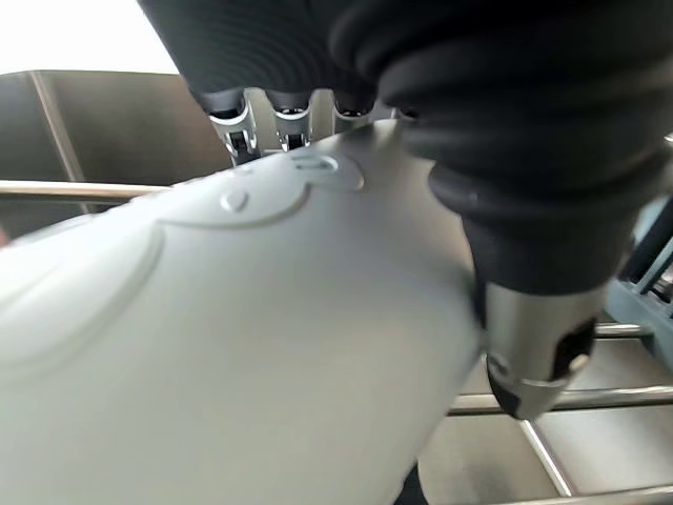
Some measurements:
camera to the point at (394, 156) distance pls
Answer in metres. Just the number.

0.097

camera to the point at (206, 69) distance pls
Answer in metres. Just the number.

0.079

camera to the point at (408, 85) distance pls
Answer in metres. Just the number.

0.058

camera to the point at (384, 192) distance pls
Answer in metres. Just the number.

0.088

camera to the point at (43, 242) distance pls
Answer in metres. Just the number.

0.071

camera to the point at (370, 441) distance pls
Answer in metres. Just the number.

0.063

